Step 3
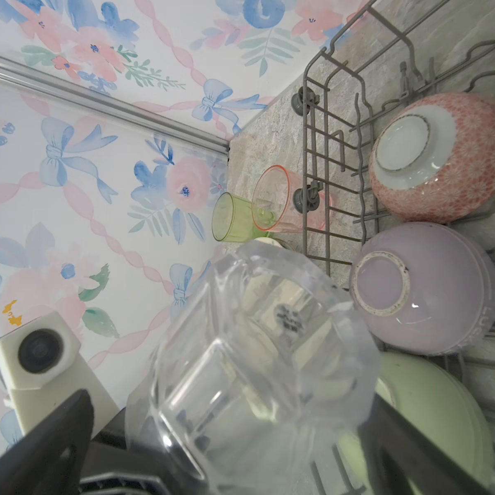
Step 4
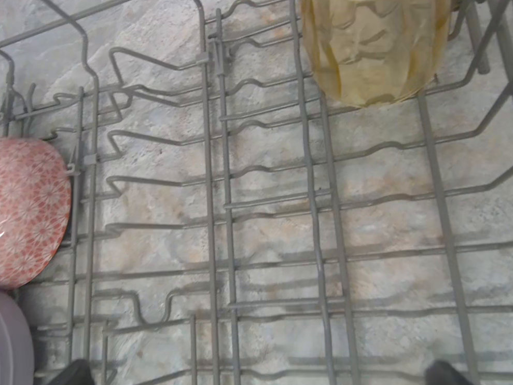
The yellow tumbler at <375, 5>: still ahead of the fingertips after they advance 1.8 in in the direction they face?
Yes.

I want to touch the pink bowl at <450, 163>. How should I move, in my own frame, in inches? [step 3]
Right 7.2 in, up 1.7 in, forward 6.4 in.

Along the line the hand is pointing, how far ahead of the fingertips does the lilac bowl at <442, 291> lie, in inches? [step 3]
4.2 in.

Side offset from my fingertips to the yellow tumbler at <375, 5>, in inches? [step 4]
Right 2.0 in.

